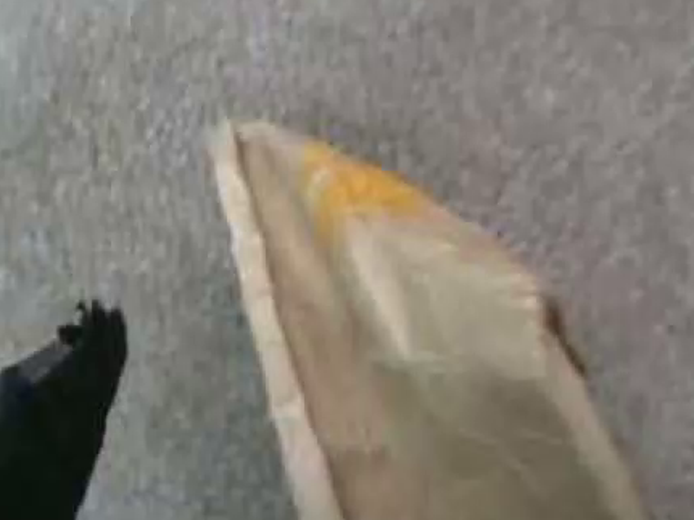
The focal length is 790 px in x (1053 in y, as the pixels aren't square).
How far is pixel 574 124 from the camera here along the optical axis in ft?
0.563

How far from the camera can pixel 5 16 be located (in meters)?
0.190

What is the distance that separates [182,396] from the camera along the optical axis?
17.1 cm

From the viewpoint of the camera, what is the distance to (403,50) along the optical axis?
17.9 centimetres

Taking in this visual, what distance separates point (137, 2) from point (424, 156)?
0.237 feet

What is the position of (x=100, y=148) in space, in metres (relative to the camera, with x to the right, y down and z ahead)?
(-0.055, -0.018, 0.182)

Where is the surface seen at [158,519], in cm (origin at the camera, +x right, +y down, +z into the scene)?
(-4.0, 4.2, 16.7)

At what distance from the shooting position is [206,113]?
181 millimetres

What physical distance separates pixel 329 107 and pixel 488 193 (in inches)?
1.51

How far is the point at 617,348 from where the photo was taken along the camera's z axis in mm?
162

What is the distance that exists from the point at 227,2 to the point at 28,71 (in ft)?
0.157

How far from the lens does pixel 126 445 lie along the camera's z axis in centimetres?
17.0

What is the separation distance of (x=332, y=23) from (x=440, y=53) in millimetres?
25

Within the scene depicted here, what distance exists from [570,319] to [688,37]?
0.054 meters

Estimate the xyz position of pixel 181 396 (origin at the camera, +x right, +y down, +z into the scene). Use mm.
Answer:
(-36, 23, 171)

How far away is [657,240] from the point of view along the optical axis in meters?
0.165

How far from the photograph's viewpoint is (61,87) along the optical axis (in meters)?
0.186
